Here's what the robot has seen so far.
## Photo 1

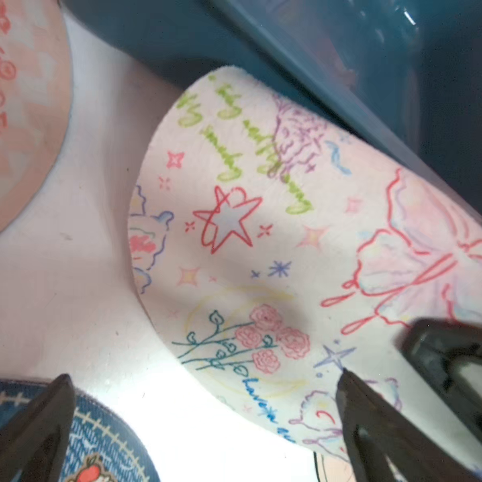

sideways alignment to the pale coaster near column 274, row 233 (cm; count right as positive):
+3
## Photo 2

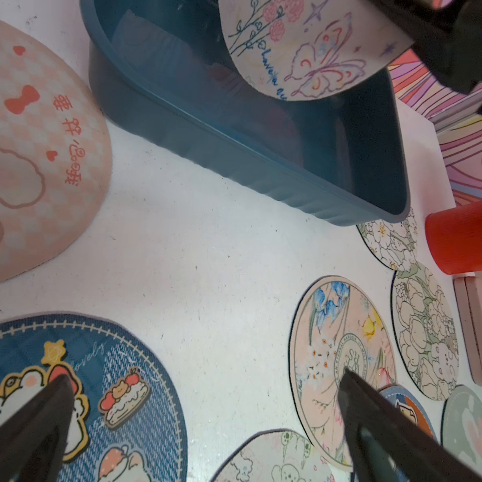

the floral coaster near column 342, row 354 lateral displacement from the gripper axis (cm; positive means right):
+15
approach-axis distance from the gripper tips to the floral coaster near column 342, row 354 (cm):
14
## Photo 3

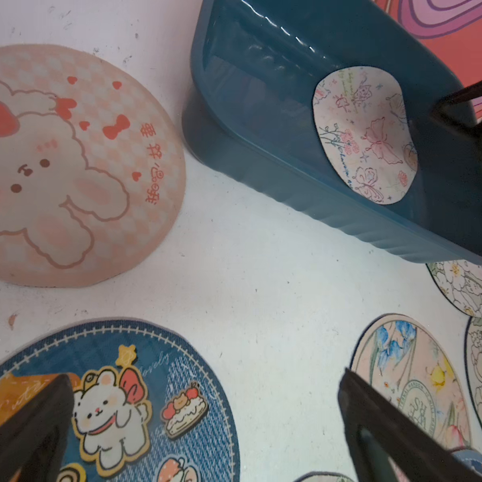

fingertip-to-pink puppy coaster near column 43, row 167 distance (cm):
17
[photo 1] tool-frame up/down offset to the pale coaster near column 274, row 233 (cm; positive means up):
+4
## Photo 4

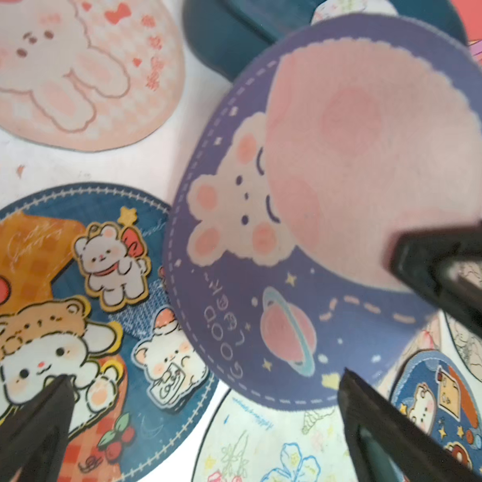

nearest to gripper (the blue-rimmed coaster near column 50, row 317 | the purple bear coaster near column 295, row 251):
purple bear coaster
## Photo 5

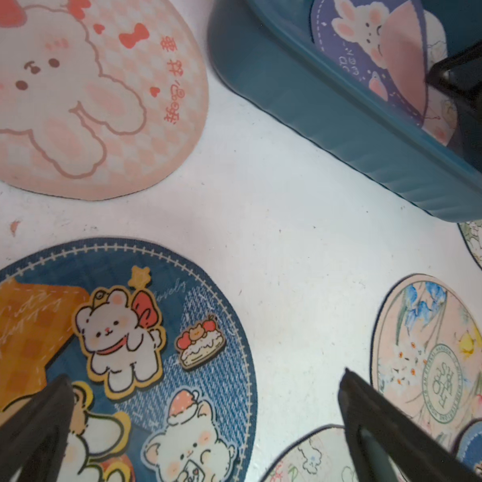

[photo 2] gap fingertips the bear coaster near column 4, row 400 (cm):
13
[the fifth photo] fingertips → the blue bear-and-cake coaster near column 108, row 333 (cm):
8
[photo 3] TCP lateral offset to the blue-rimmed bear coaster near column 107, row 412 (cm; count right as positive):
-6
